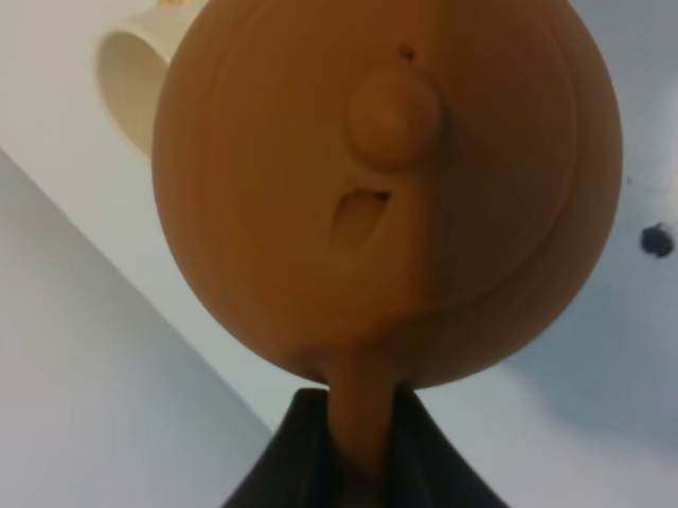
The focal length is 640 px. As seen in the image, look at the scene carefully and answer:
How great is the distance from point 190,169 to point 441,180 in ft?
0.131

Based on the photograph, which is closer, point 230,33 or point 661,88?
point 230,33

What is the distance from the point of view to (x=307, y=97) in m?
0.096

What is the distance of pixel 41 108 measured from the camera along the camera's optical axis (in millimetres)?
361

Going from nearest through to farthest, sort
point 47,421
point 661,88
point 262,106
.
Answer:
1. point 262,106
2. point 661,88
3. point 47,421

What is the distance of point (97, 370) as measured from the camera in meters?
0.414

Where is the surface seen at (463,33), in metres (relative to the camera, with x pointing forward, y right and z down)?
(0.096, 0.018, -0.033)

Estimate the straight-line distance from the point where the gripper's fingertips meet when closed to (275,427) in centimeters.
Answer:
29.1

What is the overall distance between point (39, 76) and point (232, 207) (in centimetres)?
29.7

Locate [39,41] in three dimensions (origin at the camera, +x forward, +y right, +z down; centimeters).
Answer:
(32.7, -15.4, -10.9)

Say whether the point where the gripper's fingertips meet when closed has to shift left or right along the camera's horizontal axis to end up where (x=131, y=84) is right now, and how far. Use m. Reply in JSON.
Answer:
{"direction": "left", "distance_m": 0.087}

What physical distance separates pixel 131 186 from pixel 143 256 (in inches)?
2.06

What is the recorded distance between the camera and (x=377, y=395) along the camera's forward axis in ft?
0.323

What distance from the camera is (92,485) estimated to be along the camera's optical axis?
0.389 metres

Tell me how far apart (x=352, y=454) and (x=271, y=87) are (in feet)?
0.185

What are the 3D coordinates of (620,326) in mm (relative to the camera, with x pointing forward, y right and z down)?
(213, 91, 22)

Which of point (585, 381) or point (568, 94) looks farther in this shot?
point (585, 381)

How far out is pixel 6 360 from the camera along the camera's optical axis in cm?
39.4

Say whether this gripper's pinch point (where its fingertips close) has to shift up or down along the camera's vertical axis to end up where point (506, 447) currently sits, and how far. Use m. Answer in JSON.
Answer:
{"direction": "down", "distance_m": 0.052}

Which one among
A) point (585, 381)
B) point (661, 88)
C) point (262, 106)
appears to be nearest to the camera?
point (262, 106)

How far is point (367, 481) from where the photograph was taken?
9.7 centimetres

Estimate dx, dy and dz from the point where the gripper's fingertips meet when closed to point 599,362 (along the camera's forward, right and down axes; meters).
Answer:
(0.102, 0.085, 0.006)

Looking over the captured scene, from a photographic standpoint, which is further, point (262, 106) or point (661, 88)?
point (661, 88)

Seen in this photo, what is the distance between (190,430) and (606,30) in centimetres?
35.4

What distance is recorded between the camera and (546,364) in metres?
0.241

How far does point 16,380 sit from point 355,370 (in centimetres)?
35.8

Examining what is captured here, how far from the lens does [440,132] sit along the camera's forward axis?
9.4cm
